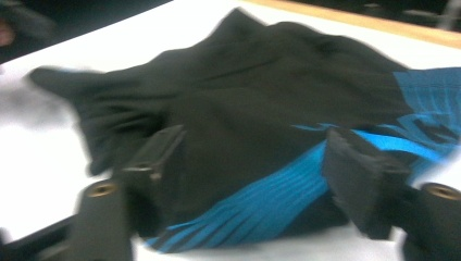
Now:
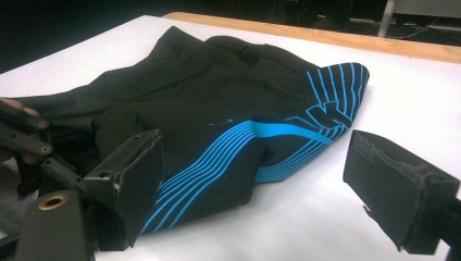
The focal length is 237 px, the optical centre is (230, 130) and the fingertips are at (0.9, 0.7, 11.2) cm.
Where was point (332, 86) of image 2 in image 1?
[430, 93]
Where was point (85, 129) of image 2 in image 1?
[152, 115]
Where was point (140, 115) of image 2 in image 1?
[212, 105]
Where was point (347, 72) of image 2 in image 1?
[451, 78]
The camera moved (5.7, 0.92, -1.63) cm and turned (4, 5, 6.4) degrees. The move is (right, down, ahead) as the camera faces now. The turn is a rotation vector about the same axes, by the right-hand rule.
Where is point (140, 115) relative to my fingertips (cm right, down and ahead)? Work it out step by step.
Same point in image 1: (212, 105)
Lens distortion: small
With the camera's turn undone = (212, 105) rotated by (-4, -5, -6.4) degrees = (189, 125)
Disparity in x = 189 − 140 = 49 px
Pixels from centre = 189 − 230 = -41 px
Depth = (focal length × move right − pixels from centre × move ahead) ÷ disparity = (237 × 5.7 − (-41) × (-1.63)) ÷ 49 = (1350.9 − 66.83) ÷ 49 = 1284.07 ÷ 49 = 26.2 cm
Right of the camera = (x − centre x) × depth ÷ focal length = (140 − 230) × 26.2 ÷ 237 = -9.9 cm
Down from the camera = (y − centre y) × depth ÷ focal length = (115 − 130) × 26.2 ÷ 237 = -1.7 cm
Offset = (right, down, depth) − fingertips = (-9.9, -1.7, 26.2) − (0.9, 0.7, 11.2) = (-10.8, -2.4, 15.0) cm
Would closing now pinch that exact spot? no
